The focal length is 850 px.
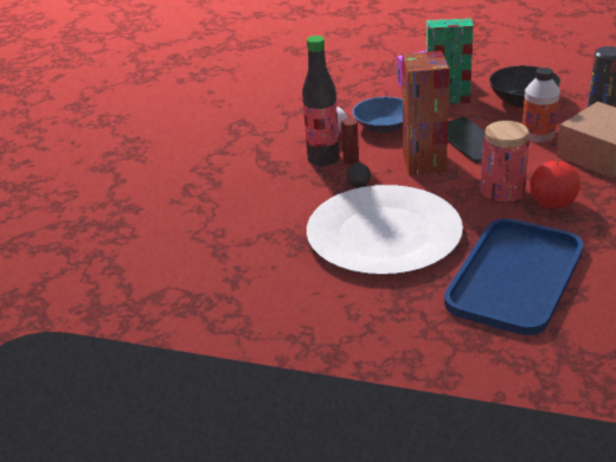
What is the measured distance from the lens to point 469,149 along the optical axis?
1.542 metres

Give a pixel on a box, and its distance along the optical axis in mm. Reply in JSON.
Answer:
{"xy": [455, 52], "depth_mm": 1654}

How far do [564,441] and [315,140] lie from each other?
3.771 feet

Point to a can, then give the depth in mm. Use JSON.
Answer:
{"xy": [605, 76], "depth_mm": 1554}

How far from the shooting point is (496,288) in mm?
1220

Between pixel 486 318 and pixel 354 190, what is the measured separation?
382 millimetres

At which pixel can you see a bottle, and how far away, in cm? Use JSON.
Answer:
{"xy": [320, 107], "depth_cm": 148.0}

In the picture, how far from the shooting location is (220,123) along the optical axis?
1713mm

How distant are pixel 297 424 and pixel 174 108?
142.9cm

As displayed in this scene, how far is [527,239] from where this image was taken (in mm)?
1312

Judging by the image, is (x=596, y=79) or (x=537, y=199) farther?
(x=596, y=79)

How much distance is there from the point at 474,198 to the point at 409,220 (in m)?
0.131

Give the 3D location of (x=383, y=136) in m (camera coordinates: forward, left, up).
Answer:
(1.622, -0.144, 0.180)

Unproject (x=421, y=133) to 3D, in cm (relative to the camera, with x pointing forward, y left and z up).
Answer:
(145.6, -19.4, 16.8)

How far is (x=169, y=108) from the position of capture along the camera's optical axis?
5.862 ft

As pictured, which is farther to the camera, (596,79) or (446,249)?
(596,79)

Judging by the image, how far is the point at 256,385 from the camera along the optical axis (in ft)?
1.485

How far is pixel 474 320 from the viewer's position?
1168 mm

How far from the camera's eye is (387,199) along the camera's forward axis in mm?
1423
